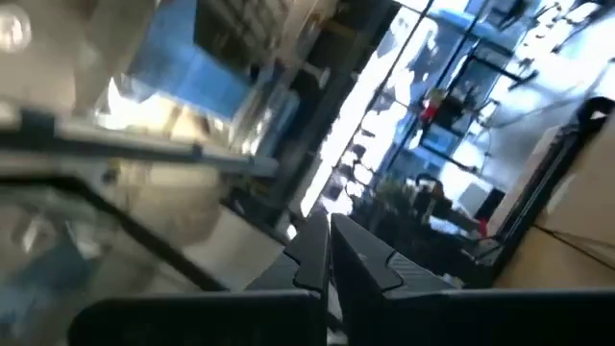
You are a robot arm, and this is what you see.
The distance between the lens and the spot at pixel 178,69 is 2.773 m.
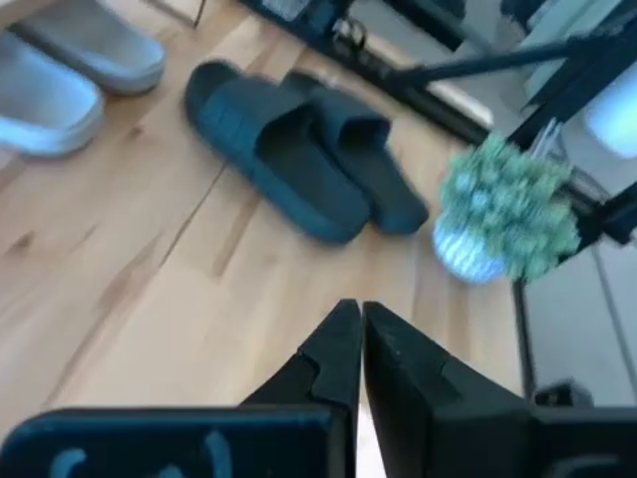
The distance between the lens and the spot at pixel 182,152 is 0.405 m.
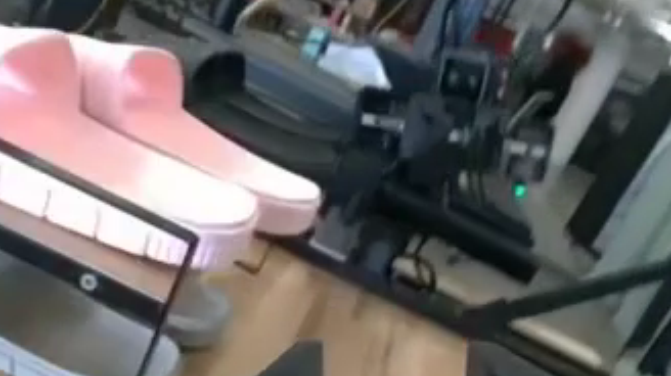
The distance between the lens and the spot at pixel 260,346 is 0.531 m.
